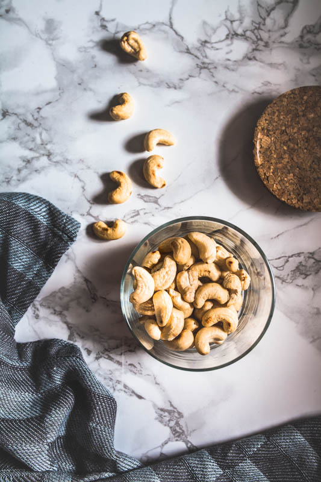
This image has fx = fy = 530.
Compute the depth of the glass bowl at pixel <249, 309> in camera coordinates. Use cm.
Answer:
41.0
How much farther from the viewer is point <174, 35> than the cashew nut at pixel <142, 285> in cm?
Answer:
6.2
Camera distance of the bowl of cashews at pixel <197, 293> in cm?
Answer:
38.4
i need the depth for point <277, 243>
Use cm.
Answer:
43.9
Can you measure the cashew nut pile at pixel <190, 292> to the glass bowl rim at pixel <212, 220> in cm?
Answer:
5.9
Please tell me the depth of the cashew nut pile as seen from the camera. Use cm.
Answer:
38.4
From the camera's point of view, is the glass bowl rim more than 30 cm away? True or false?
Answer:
true
